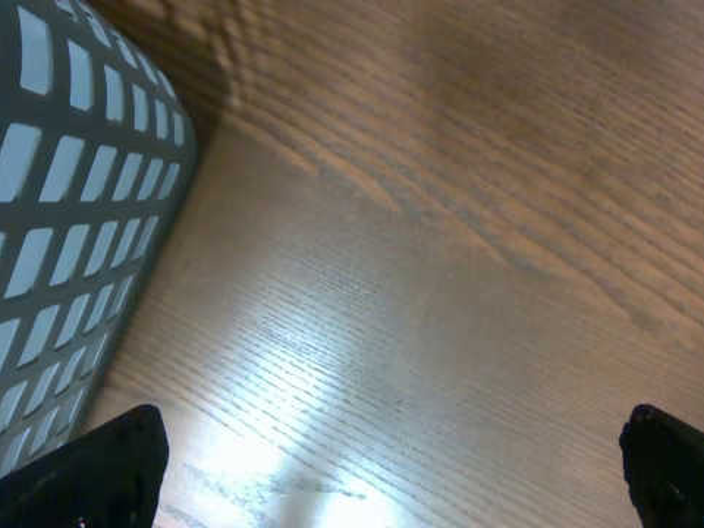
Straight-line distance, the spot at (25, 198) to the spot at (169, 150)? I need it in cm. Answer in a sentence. The spot at (169, 150) lies at a distance from the spot at (25, 198) of about 9.9 centimetres.
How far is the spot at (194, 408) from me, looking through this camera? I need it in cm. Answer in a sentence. From where the picture was taken, the spot at (194, 408) is about 33.0 centimetres away.
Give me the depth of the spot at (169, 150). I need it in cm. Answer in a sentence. In camera coordinates, the spot at (169, 150) has a depth of 25.0 centimetres.
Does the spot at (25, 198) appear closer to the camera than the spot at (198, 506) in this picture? Yep
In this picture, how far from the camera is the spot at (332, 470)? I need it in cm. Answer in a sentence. The spot at (332, 470) lies at roughly 32.3 centimetres from the camera.
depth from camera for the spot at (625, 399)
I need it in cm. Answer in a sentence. As far as I can tell, the spot at (625, 399) is 29.5 centimetres from the camera.
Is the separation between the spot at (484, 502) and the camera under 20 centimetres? Nope
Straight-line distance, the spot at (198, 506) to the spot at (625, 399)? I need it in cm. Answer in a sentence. The direct distance between the spot at (198, 506) and the spot at (625, 399) works out to 29.8 centimetres.
